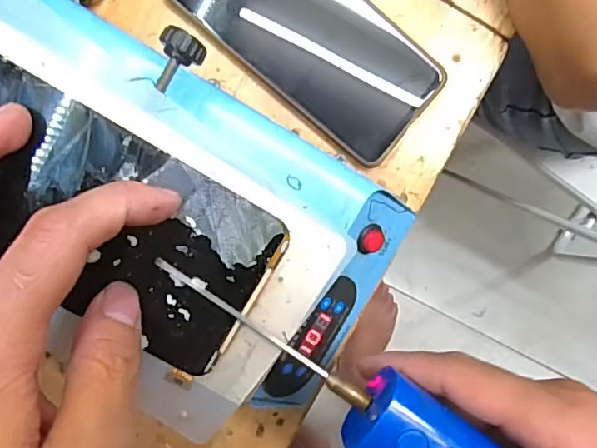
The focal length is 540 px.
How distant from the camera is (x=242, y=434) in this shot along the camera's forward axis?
361 millimetres

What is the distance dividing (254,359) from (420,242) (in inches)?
34.98

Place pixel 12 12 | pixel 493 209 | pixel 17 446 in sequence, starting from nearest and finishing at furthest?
pixel 17 446 < pixel 12 12 < pixel 493 209

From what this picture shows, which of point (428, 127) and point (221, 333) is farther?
point (428, 127)

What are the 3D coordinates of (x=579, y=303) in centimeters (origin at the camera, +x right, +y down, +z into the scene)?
(56.9, 16.1, 107.7)

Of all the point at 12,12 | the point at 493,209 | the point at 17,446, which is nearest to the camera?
the point at 17,446

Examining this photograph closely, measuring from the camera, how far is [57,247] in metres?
0.165

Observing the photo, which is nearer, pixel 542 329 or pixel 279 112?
pixel 279 112

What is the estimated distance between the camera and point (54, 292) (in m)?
0.166

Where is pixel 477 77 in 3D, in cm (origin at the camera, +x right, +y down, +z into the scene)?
(11.5, -9.3, 34.4)

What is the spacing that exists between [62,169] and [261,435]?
0.237 m

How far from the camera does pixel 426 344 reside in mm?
1083

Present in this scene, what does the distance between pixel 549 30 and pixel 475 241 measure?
80.0cm

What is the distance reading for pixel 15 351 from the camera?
0.514ft

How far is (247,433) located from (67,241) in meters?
0.241

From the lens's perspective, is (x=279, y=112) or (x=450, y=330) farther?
(x=450, y=330)

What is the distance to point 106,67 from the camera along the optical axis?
0.202 meters

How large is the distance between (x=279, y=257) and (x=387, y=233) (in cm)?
10.4

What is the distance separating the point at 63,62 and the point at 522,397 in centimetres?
20.6

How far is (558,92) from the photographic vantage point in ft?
1.142

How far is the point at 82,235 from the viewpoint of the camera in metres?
0.170

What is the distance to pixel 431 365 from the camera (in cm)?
21.4

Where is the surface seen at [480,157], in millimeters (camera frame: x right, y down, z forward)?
(341, -123, 1002)
